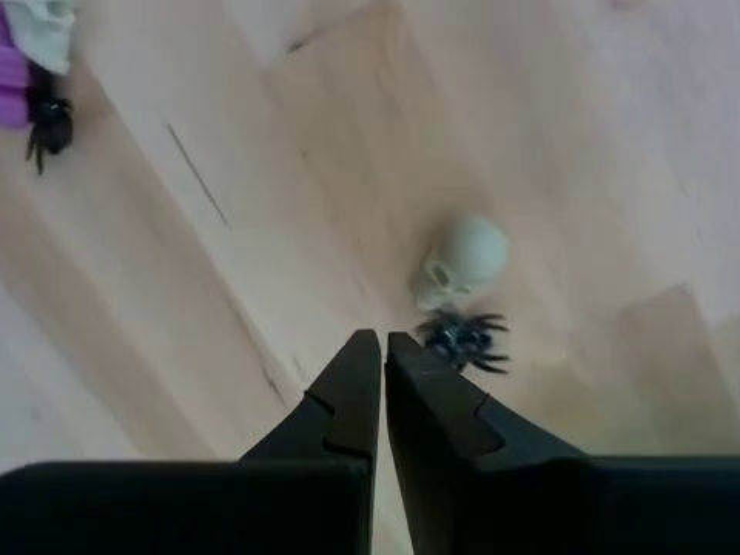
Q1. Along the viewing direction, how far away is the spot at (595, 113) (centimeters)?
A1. 15.0 centimeters.

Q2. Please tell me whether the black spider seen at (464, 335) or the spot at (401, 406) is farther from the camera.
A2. The black spider seen at (464, 335).

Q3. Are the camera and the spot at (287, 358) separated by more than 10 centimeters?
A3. Yes.

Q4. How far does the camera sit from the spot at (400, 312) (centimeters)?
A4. 17.0 centimeters.

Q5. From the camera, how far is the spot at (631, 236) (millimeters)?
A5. 162 millimeters.

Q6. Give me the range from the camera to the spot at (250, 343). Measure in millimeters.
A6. 175 millimeters.

